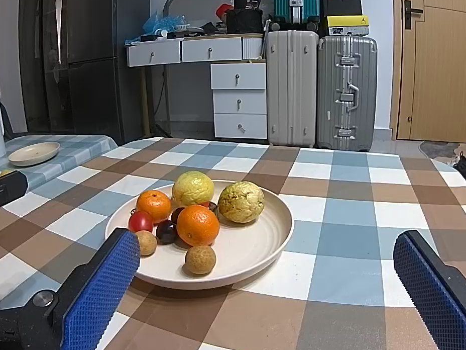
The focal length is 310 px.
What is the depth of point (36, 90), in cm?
226.1
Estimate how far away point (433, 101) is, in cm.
219.8
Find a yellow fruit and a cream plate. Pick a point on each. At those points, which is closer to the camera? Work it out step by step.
Yellow fruit: pixel (192, 186), depth ≈ 35.5 cm
Cream plate: pixel (30, 155), depth ≈ 80.3 cm
Comparison: 35.5 < 80.3
Closer: yellow fruit
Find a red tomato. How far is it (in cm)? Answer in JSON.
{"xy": [139, 221], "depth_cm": 30.3}
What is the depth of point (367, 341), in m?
0.184
